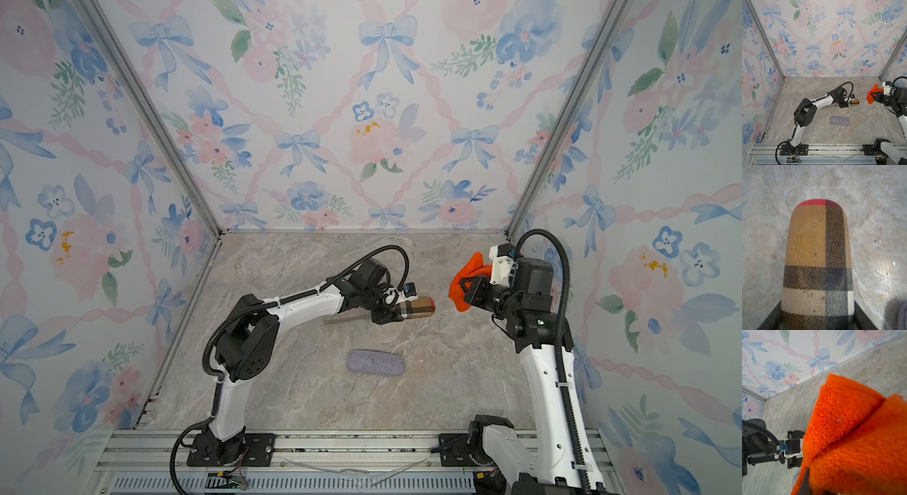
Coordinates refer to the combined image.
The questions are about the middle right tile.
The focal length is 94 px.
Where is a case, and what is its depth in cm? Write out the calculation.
Position in the image: (818, 249)
Edges: (784, 264), (851, 264)
Apparent span = 851 - 784 = 67 px
Actual span ≈ 5.8 cm
Distance from the camera = focal length × actual span / apparent span = 94 × 5.8 / 67 = 8.1 cm
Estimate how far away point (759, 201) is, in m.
0.25
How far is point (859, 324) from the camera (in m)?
0.08
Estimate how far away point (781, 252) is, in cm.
20.1
